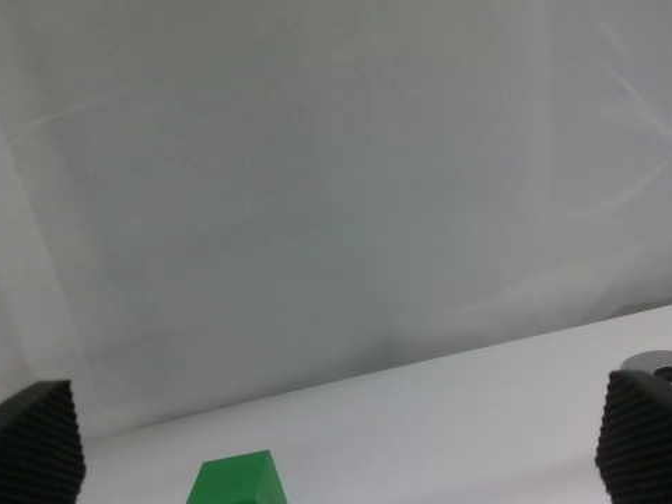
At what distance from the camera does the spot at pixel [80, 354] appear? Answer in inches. I'd say 23.7 inches.
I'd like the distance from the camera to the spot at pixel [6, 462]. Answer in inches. 3.7 inches from the camera.
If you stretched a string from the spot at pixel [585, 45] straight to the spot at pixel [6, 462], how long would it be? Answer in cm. The distance is about 58.0 centimeters.
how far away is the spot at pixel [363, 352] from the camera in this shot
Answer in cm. Around 62.5 centimeters.
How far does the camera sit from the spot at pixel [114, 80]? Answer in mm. Somewhere near 540 millimeters.
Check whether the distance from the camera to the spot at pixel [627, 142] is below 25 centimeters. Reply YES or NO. NO
